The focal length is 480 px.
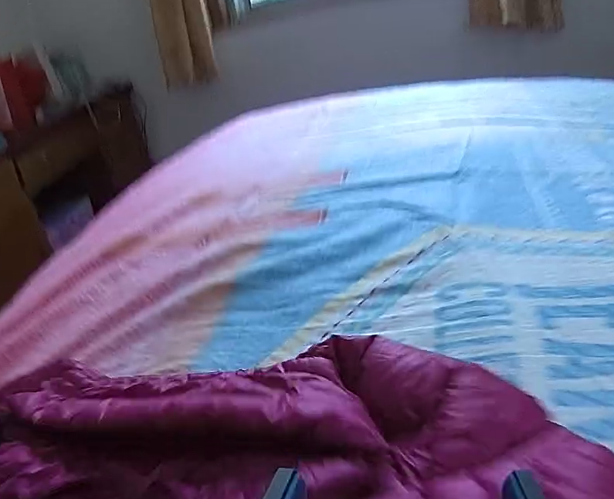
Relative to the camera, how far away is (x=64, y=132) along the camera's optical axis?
1693mm

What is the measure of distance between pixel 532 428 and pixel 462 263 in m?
0.161

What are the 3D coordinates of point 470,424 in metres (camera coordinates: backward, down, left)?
(-0.179, 0.072, -0.068)

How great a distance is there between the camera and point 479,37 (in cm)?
156.2

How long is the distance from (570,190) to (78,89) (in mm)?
2087

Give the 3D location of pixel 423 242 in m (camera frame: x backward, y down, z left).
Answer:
(-0.356, -0.006, -0.088)

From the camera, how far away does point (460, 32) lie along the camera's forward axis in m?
1.573

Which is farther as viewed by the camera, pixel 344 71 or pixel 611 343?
pixel 344 71

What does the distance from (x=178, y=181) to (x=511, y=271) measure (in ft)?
1.741

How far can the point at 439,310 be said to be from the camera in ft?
0.916

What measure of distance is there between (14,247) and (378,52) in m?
1.437

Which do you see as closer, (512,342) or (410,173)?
(512,342)

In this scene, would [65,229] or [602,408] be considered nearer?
[602,408]

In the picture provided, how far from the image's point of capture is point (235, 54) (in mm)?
1772

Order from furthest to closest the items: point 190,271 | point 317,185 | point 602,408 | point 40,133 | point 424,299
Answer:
point 40,133 → point 317,185 → point 190,271 → point 424,299 → point 602,408

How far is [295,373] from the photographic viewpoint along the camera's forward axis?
23.0 cm

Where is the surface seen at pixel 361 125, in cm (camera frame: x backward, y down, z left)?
(-72.1, -19.4, -7.7)

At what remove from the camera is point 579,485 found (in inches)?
5.31

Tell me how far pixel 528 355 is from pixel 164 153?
1.975 meters

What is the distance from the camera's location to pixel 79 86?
1.880 metres

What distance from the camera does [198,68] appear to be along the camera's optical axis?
5.875 ft

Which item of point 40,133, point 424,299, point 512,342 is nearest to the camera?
point 512,342

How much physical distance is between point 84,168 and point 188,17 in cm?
71.6
